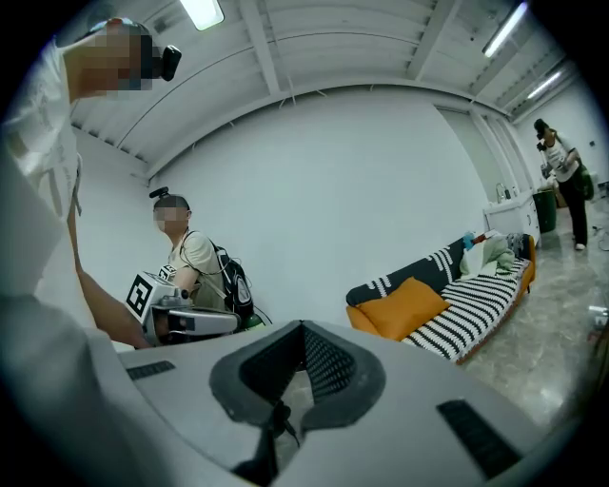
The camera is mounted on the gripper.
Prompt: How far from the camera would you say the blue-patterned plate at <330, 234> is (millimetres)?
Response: no blue-patterned plate in this image

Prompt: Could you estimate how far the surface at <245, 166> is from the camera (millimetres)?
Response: 1235 millimeters

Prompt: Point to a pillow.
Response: <407, 306>

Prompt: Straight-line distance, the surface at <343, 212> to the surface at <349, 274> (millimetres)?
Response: 504 millimeters

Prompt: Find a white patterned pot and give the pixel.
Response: no white patterned pot in this image

